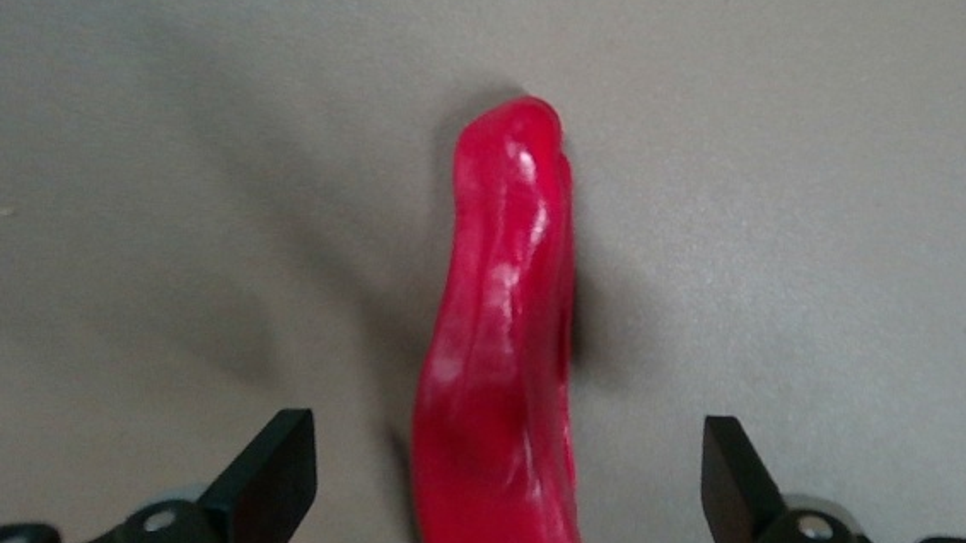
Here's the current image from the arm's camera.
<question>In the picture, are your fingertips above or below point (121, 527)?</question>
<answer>Above</answer>
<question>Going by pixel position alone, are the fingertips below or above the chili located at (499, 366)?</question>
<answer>Below</answer>
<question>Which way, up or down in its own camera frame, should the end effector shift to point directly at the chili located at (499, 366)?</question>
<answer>Up</answer>
